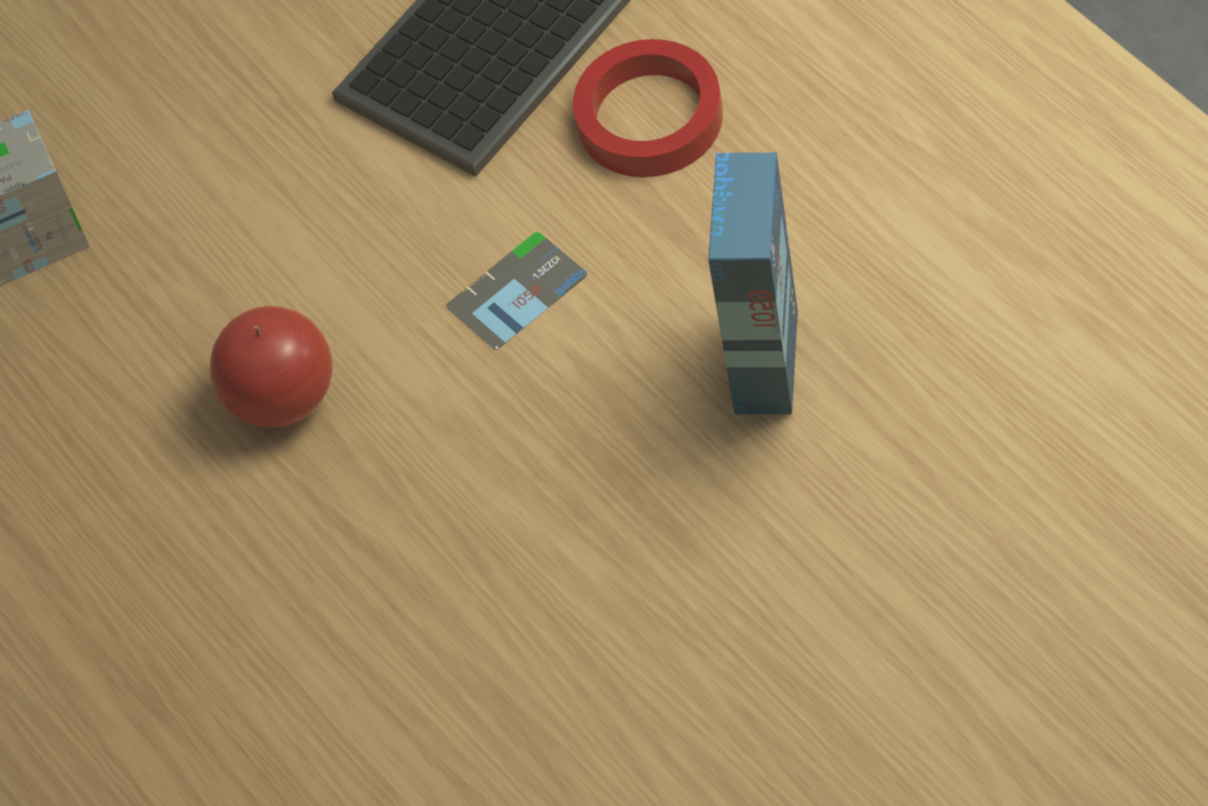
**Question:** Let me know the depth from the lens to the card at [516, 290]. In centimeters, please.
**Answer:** 223

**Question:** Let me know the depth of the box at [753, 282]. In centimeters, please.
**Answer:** 203

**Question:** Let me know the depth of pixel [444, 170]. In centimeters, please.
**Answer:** 230

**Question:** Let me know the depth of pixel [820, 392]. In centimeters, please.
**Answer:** 216

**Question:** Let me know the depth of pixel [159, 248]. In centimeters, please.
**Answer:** 229

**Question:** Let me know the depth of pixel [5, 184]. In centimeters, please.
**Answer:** 222

